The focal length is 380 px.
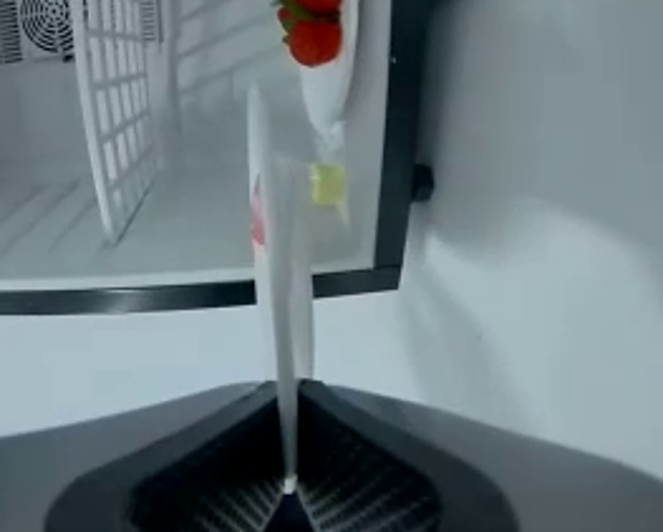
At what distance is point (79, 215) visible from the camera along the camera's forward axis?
0.275 meters

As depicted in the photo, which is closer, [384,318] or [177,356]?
[384,318]

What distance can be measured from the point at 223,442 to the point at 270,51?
1.210 ft

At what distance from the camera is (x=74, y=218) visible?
27.3 centimetres

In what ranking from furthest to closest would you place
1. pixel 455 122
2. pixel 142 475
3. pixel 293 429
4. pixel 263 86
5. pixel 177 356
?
pixel 177 356, pixel 263 86, pixel 455 122, pixel 293 429, pixel 142 475

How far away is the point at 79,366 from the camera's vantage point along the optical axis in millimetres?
717

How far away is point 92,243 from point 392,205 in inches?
8.25

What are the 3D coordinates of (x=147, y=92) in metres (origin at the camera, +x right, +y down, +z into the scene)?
(-0.184, -0.170, 0.328)

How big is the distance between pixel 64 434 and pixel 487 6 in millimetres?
241

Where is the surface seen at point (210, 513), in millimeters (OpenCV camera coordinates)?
(-26, 57, 80)

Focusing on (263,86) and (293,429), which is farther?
(263,86)

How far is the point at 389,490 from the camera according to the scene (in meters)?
0.076

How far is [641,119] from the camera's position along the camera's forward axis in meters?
0.107

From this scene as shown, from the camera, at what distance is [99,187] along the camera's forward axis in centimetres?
21.9

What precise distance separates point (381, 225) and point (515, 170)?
0.089 m

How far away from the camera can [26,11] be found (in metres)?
0.254

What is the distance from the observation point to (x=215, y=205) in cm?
30.0

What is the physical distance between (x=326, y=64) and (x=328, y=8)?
0.033 metres

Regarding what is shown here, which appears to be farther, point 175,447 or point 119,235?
point 119,235

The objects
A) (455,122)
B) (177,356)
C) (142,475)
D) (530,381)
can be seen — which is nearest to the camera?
(142,475)

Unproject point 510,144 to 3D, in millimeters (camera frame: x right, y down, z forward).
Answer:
(91, -58, 178)

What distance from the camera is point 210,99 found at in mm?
356

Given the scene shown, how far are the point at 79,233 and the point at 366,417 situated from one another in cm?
26.3
